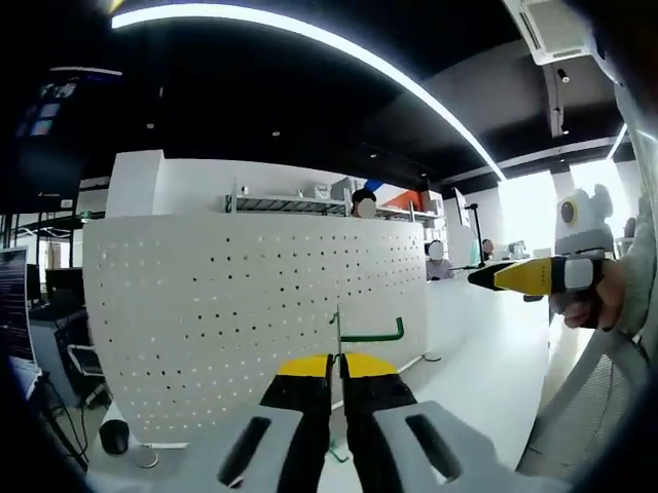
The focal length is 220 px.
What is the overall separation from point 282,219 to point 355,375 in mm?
281

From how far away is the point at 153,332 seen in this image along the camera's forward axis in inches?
7.97

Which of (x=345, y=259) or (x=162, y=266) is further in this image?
(x=345, y=259)

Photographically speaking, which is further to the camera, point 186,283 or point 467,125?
point 467,125

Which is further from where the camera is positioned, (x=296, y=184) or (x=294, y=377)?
(x=296, y=184)

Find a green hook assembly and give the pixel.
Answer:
(373, 338)

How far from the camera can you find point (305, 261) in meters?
0.346

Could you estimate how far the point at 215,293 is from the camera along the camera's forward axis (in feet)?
0.860

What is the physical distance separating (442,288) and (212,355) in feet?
5.327

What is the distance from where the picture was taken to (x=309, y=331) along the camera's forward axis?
33.9 centimetres

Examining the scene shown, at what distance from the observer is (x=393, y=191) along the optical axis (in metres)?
4.606

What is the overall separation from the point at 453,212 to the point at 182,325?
226.44 inches

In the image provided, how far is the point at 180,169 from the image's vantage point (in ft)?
7.111

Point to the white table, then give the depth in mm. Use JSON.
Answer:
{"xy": [483, 359], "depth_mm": 401}

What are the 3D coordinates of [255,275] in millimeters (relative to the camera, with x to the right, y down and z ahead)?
(-111, 35, 298)

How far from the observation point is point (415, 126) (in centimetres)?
271.3

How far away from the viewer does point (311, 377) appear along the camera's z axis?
0.260ft

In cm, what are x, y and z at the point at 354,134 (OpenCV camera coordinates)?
(30.1, -168.0, 279.7)

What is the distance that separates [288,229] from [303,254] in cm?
4.6

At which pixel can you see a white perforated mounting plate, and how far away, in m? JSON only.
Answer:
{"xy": [247, 318], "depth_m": 0.284}
